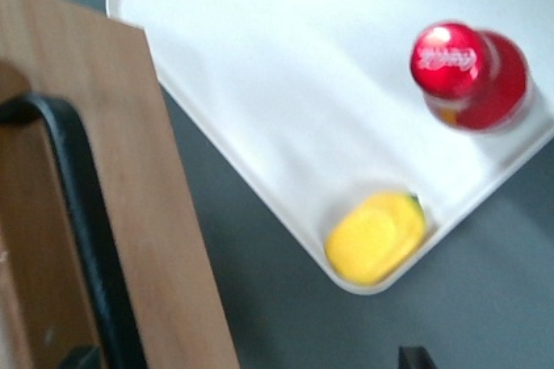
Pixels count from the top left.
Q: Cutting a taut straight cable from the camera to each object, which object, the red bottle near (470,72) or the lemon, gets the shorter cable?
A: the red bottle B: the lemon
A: A
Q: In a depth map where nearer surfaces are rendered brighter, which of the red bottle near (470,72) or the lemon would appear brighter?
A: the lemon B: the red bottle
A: B
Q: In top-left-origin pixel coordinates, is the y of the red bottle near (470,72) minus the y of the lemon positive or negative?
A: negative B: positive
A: A
